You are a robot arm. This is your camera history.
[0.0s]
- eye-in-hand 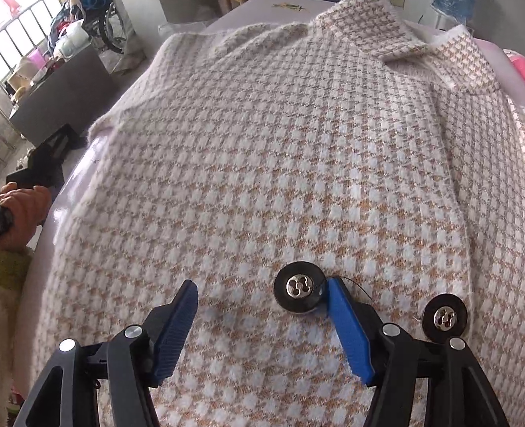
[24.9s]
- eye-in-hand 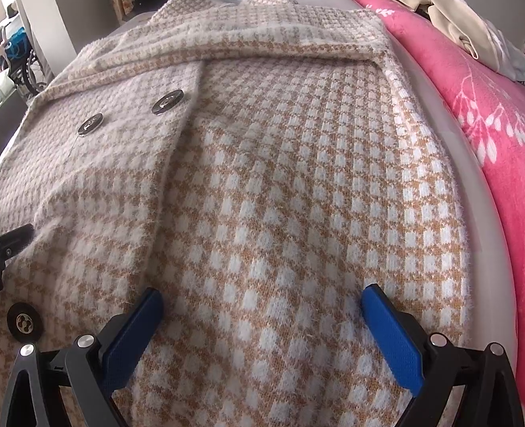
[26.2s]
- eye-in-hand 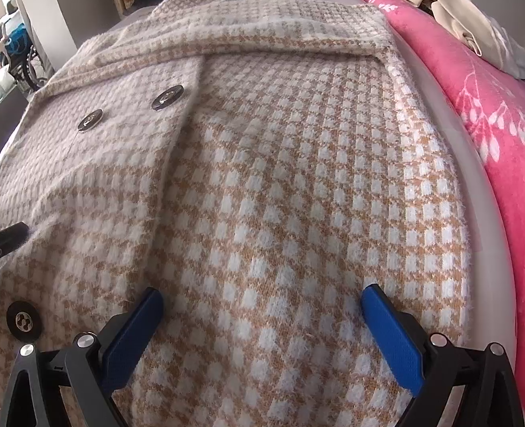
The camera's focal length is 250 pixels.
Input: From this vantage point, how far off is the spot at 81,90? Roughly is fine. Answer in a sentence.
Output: The spot at 81,90 has a depth from the camera of 9 inches.
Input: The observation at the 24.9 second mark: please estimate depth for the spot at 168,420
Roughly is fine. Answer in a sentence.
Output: The estimated depth of the spot at 168,420 from the camera is 3 inches.
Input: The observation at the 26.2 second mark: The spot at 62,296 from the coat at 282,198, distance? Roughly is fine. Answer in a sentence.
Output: The direct distance between the spot at 62,296 and the coat at 282,198 works out to 5 inches.
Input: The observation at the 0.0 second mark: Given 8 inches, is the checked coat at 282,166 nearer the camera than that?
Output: yes
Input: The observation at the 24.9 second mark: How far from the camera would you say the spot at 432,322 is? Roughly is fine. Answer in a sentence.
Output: The spot at 432,322 has a depth from the camera of 4 inches.
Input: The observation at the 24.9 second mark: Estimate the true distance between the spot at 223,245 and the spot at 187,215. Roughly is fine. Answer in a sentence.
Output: In the real scene, the spot at 223,245 and the spot at 187,215 are separated by 1 inch, point to point.
